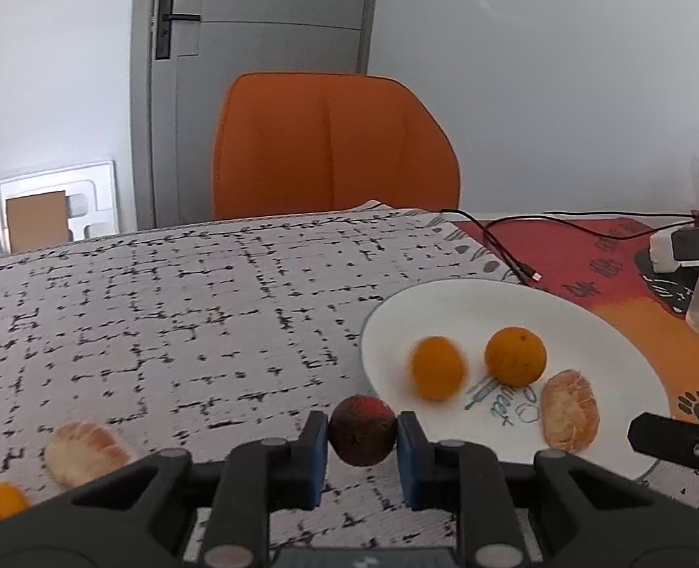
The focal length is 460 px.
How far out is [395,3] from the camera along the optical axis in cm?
145.3

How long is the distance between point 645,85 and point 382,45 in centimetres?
109.6

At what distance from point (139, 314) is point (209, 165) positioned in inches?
56.29

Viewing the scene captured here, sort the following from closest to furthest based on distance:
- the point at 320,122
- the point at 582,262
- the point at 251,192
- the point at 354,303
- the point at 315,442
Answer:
the point at 315,442 → the point at 354,303 → the point at 582,262 → the point at 251,192 → the point at 320,122

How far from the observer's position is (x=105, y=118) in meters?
1.39

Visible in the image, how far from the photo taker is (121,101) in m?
1.38

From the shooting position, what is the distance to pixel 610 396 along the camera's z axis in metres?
0.28

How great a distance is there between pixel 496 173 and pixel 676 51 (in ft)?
2.00

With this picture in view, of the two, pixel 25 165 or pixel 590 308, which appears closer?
pixel 590 308

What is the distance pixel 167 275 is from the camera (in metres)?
0.39

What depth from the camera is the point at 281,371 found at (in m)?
0.30

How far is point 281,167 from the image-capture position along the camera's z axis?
73.9cm

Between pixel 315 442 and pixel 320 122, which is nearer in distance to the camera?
pixel 315 442

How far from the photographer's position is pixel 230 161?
0.66 m

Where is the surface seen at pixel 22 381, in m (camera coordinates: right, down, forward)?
(-0.225, 0.062, 0.253)

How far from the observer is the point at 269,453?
0.317 ft

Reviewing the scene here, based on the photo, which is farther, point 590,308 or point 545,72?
point 545,72

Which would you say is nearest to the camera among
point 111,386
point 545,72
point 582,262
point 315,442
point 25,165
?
point 315,442

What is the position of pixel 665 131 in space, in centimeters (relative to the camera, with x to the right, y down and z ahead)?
(59.6, -30.3, 69.4)

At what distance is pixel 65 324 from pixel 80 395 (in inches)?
3.60

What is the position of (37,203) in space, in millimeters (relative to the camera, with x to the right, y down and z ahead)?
(-1109, -304, 1351)

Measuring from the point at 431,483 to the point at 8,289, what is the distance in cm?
43.2

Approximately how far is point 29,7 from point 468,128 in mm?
1518
